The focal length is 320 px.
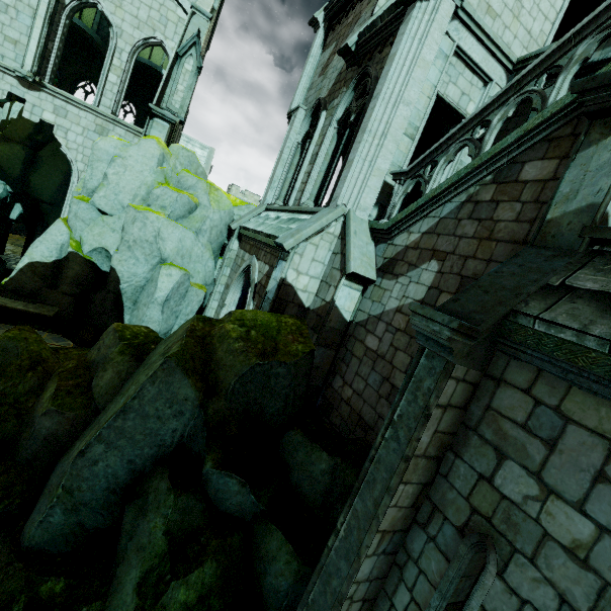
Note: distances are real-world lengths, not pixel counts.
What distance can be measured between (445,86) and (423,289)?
19.0ft

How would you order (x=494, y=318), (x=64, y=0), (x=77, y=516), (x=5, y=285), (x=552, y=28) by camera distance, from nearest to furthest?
(x=494, y=318) → (x=77, y=516) → (x=552, y=28) → (x=5, y=285) → (x=64, y=0)

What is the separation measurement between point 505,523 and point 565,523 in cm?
53

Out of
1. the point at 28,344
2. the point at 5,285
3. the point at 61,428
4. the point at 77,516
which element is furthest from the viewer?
the point at 5,285

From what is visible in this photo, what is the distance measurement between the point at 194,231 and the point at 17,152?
925 inches

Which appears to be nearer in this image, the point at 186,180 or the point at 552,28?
the point at 552,28

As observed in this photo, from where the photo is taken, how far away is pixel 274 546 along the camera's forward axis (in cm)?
498

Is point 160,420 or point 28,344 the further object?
point 28,344

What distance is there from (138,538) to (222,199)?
1202 centimetres

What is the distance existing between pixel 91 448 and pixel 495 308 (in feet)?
19.4

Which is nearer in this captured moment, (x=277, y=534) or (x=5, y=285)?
(x=277, y=534)

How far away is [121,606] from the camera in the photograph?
414 cm

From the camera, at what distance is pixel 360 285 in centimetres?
771

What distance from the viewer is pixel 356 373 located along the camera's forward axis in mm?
7202

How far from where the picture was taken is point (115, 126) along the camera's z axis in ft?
54.7

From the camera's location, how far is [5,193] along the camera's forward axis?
25753mm

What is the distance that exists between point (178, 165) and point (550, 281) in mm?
14207

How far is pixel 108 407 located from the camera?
5.58m

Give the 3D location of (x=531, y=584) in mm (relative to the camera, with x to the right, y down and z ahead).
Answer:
(1986, 2444, 2879)

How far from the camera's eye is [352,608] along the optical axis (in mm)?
3969

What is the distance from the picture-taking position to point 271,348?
605cm

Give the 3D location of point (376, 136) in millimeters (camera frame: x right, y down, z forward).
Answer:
(1719, -4084, 7758)

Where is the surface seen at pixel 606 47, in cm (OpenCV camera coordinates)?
(633, -544, 679)
